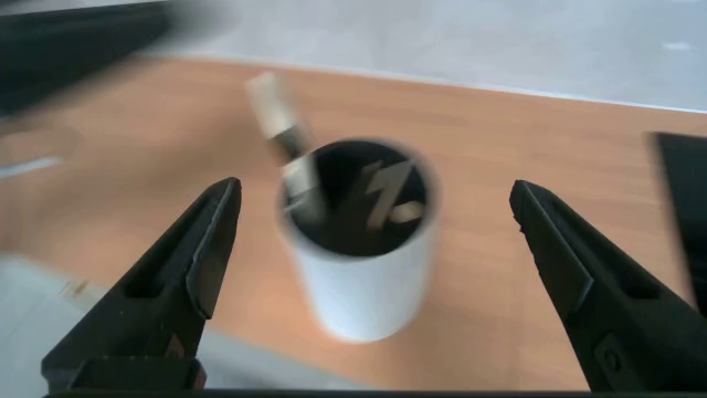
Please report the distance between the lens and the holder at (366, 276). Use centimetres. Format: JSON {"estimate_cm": 31.4}
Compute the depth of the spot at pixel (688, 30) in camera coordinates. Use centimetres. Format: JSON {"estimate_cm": 56.4}
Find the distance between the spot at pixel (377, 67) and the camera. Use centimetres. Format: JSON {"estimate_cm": 79.4}
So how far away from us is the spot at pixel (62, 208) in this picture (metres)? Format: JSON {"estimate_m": 0.659}
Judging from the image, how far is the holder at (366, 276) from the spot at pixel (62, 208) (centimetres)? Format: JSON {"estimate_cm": 64.5}
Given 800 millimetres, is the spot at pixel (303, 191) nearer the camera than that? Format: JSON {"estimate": true}
